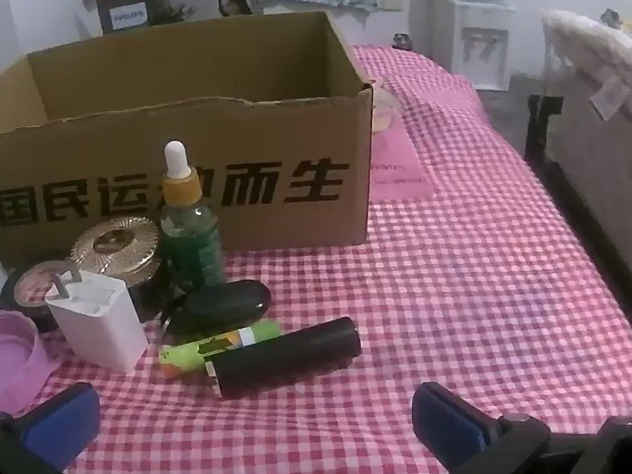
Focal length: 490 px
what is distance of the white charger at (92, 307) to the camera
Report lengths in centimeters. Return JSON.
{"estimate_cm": 23.2}
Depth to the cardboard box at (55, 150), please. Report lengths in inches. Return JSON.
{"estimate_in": 10.5}
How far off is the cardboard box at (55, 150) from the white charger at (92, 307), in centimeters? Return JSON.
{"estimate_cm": 10.2}
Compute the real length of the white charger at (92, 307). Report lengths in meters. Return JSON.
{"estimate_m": 0.065}
